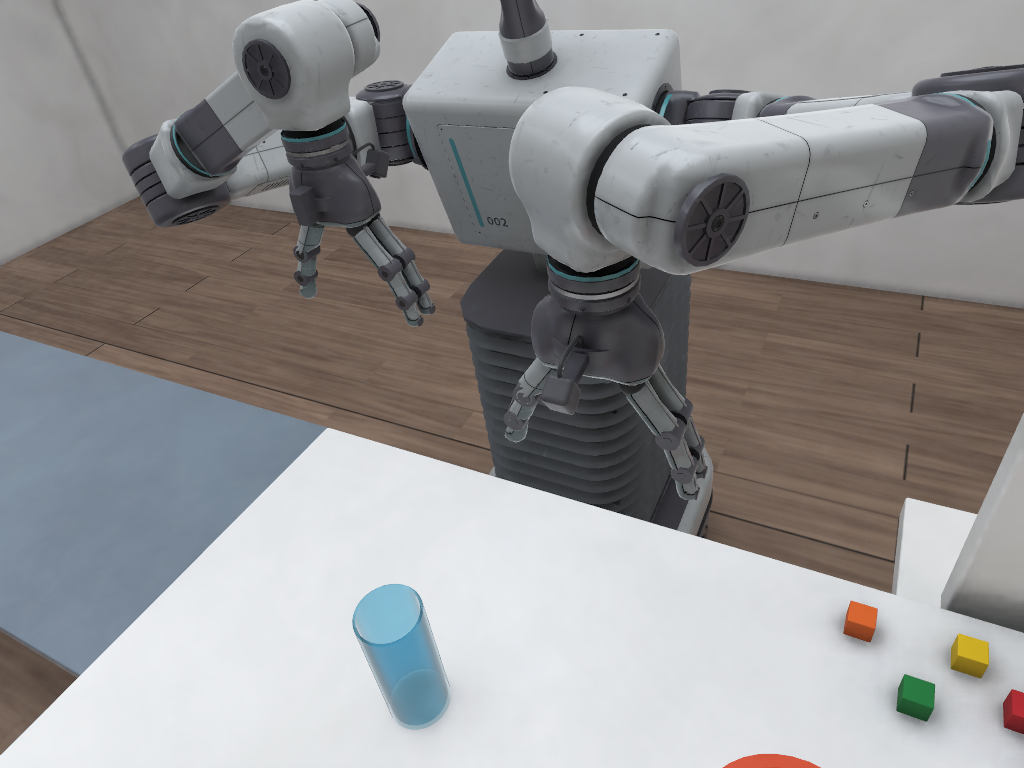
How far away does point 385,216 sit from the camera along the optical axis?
3342mm

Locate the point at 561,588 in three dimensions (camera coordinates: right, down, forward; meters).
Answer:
(0.053, 0.220, 0.743)

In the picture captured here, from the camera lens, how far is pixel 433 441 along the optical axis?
2.09 meters

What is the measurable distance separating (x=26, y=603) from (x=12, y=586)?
0.207ft

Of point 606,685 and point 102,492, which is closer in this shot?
point 606,685

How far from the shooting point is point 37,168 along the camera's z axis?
357.5 centimetres

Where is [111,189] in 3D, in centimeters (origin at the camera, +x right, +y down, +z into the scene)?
(-228.4, -110.9, 394.1)

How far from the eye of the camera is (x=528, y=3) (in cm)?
82.5

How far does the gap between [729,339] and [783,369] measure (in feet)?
0.73

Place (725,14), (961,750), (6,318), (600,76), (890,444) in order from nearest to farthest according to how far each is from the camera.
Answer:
(961,750) < (600,76) < (890,444) < (725,14) < (6,318)

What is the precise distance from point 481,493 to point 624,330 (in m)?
0.47

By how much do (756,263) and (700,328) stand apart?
0.44m

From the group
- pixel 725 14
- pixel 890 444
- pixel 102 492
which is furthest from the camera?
pixel 725 14

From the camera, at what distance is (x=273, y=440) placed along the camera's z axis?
148.6 cm

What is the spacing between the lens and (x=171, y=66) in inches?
133.73

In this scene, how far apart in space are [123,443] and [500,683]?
4.025ft

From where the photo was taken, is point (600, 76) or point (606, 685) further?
point (600, 76)

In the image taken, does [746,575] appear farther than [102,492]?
No

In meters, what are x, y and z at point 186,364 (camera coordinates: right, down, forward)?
(-1.219, -0.073, 2.588)

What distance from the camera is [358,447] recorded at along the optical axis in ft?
3.15

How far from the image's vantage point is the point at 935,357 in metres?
2.14

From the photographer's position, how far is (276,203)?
3641mm

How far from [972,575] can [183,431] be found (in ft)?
4.83
